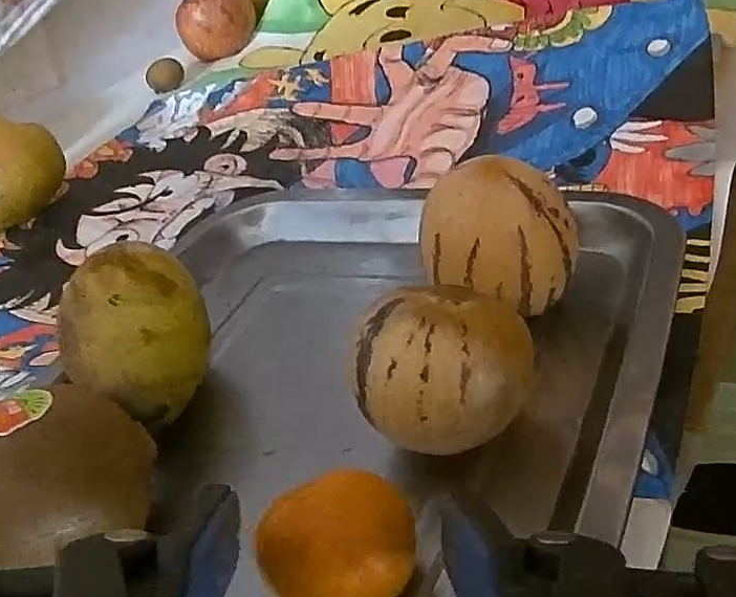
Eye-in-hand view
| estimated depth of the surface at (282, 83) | 458 millimeters. |
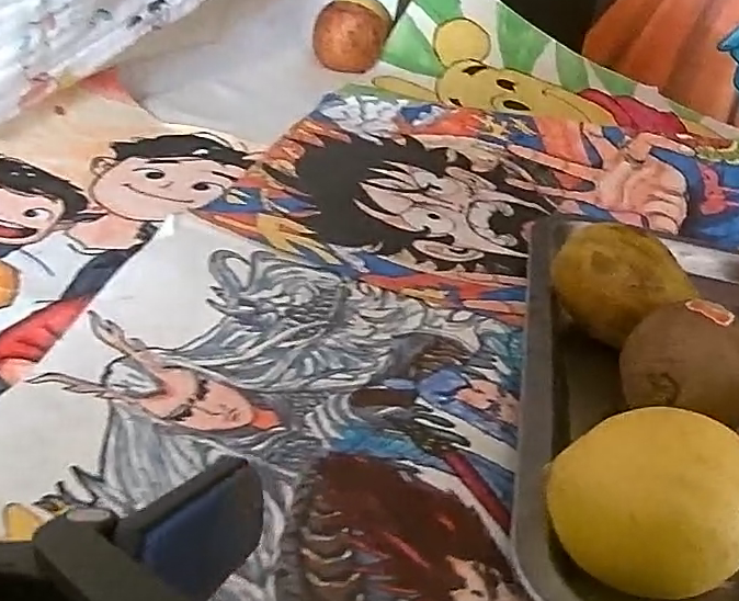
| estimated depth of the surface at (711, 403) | 268 millimeters. |
